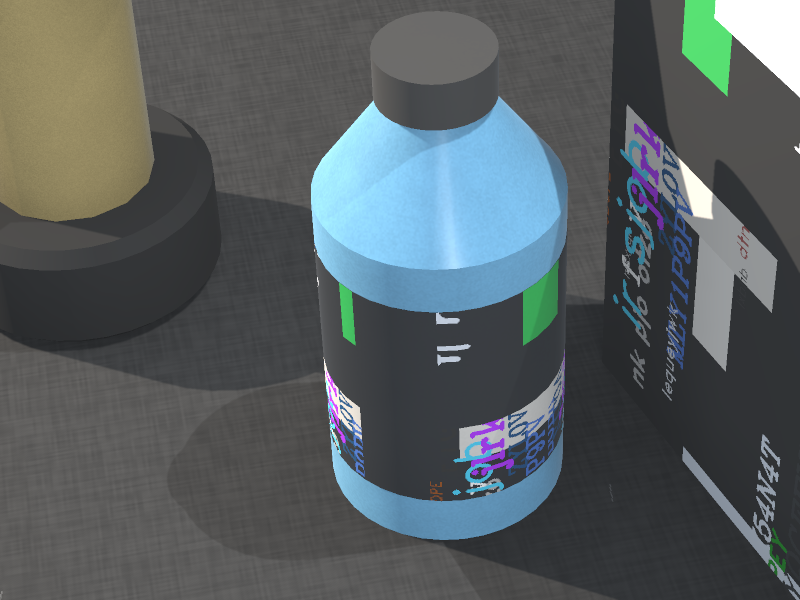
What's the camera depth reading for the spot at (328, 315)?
529 mm

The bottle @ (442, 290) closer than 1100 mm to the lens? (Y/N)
Y

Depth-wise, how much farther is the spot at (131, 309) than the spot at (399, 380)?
92 mm

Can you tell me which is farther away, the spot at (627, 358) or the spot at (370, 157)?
the spot at (627, 358)

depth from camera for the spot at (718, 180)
503 mm

